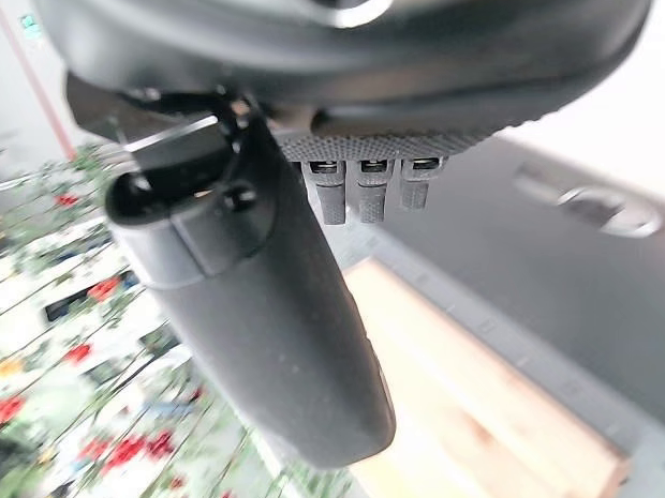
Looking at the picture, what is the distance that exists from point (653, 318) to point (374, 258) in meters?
0.33

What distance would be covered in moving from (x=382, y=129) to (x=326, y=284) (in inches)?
1.30

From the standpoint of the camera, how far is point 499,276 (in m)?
0.42

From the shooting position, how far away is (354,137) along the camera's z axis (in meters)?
0.07

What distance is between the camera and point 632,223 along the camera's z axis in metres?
0.49

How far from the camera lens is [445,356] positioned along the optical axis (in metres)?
0.39

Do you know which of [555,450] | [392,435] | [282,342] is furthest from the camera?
[555,450]

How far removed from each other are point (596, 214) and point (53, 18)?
0.65m

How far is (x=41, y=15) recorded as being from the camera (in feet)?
0.14

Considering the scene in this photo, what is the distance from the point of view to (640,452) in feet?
0.88

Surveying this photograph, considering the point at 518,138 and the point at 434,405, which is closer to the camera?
the point at 434,405

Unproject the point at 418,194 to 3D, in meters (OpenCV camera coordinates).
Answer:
(0.041, -0.026, 0.155)

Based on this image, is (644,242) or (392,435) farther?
(644,242)

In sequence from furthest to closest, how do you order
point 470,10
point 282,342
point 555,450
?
point 555,450
point 282,342
point 470,10

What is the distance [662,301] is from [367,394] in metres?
0.49

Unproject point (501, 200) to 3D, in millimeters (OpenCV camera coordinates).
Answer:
(278, -80, 534)

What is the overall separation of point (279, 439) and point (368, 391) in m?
0.03

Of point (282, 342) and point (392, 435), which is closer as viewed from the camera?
point (282, 342)

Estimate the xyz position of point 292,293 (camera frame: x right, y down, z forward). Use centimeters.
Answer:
(-0.8, 0.9, 6.1)

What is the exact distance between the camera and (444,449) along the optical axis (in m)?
0.33

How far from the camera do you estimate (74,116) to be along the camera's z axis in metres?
0.05

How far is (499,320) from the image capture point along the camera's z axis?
369mm

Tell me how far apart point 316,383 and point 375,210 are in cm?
11.6
